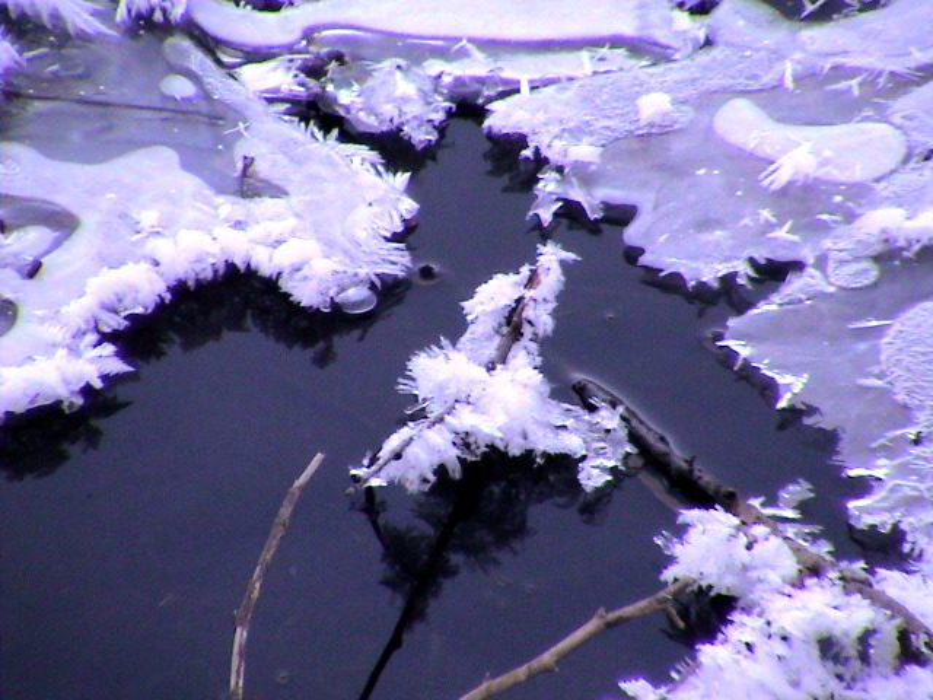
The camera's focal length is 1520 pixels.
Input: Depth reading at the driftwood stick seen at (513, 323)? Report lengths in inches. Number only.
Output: 48.0
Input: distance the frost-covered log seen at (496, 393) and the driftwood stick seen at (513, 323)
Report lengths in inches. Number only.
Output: 3.5
